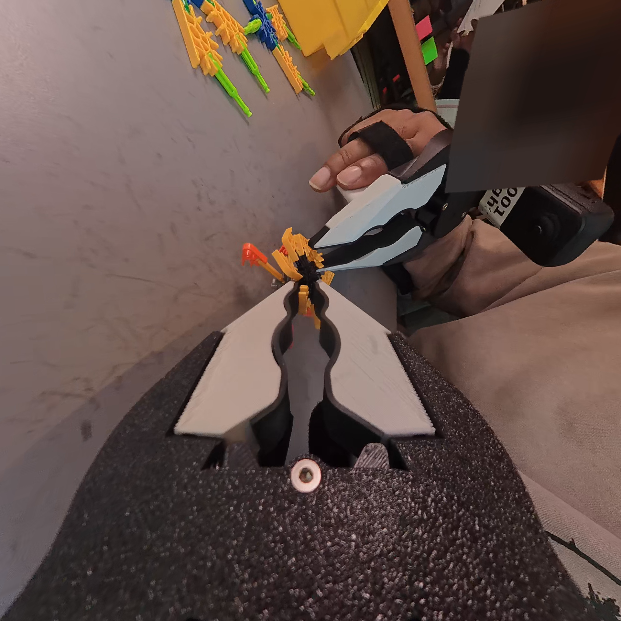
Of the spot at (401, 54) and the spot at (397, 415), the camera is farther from the spot at (401, 54).
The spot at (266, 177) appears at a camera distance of 19 centimetres.
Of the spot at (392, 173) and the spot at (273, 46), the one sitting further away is the spot at (273, 46).
